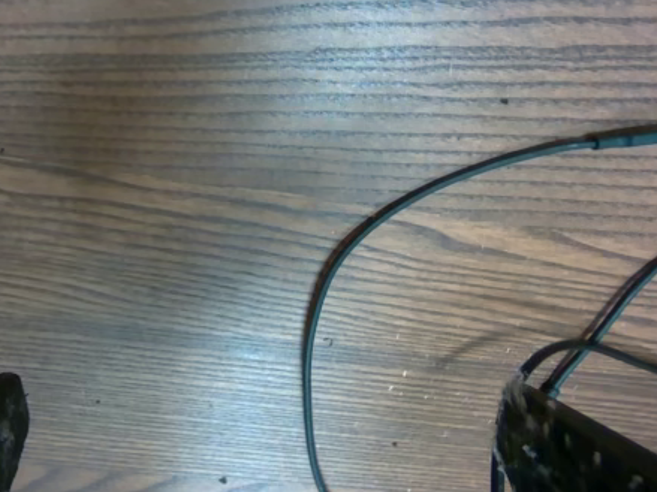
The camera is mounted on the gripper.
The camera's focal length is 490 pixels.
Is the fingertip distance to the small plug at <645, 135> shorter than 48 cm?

yes

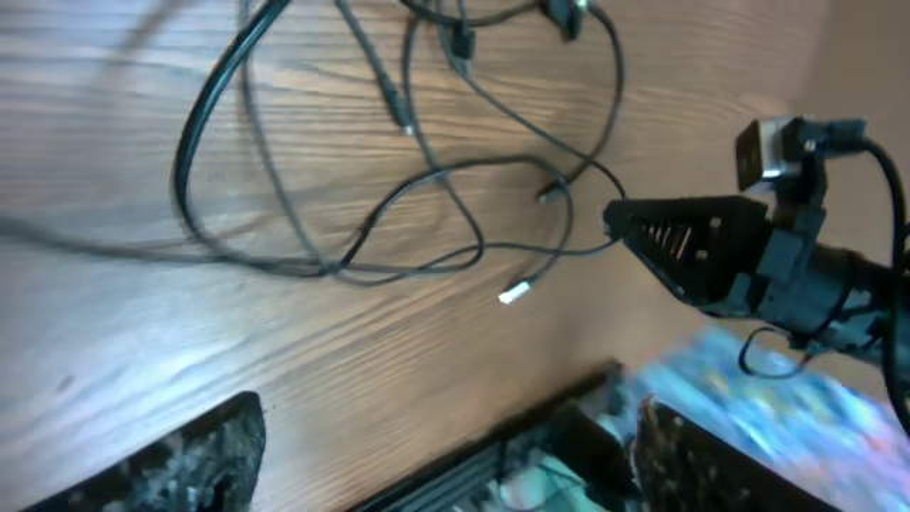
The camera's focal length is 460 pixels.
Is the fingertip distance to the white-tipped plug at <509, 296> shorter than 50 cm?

yes

